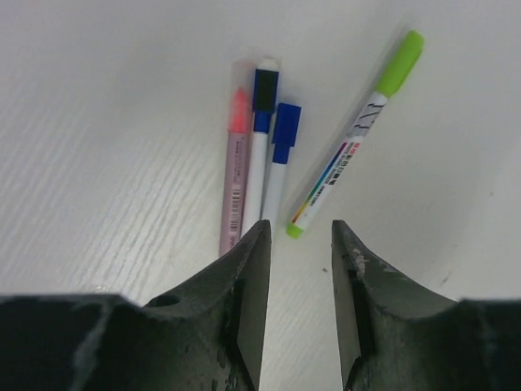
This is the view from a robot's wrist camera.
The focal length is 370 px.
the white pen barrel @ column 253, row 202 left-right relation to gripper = left
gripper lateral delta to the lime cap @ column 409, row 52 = right by 6 centimetres
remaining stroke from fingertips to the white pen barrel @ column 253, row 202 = 4 centimetres
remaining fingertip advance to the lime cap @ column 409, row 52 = 11 centimetres
